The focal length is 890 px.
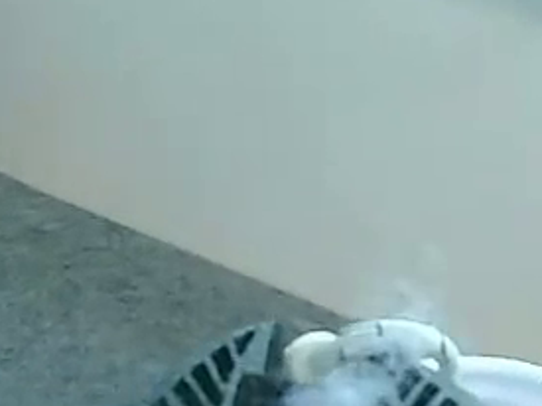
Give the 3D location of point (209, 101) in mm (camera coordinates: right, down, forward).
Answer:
(-35, -58, 515)

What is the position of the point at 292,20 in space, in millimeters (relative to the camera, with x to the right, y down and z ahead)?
(12, -98, 479)

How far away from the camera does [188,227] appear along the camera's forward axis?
55.2 centimetres

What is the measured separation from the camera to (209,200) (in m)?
0.539

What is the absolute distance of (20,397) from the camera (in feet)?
1.403

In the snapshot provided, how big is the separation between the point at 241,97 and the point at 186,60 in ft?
0.123

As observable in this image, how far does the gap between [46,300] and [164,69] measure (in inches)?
5.63

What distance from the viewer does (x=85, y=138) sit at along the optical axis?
0.553 m

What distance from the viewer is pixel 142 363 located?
1.549 ft

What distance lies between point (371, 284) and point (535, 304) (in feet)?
0.316

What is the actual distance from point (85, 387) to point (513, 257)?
235mm

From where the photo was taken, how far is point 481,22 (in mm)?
443

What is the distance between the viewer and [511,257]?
488 millimetres

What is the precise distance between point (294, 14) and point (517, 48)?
4.74 inches

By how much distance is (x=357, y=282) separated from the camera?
526mm

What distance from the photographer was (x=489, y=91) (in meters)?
0.456

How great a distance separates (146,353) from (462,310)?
0.179m

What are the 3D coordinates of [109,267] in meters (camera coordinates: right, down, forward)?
(-0.096, 0.038, 0.551)
